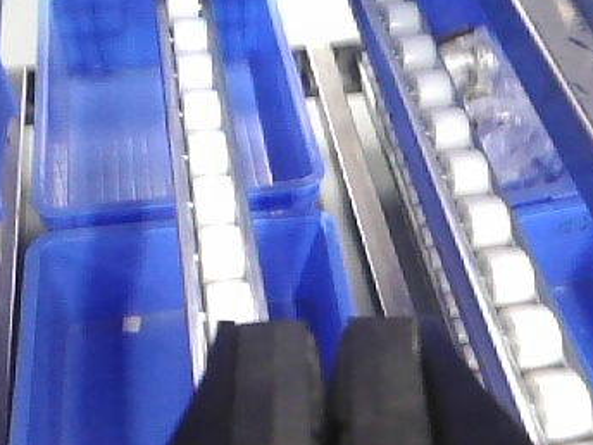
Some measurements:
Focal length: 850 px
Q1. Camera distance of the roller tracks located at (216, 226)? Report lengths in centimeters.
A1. 46.1cm

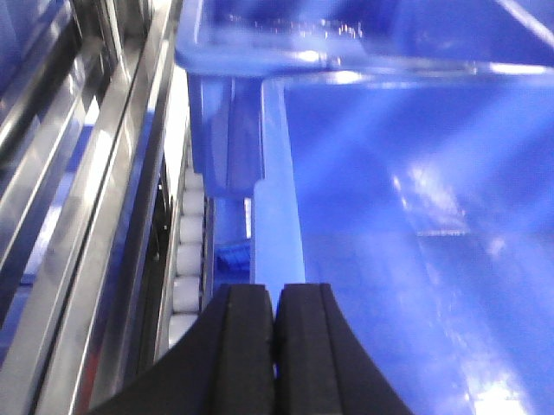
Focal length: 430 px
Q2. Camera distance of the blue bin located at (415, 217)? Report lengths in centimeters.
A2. 41.9cm

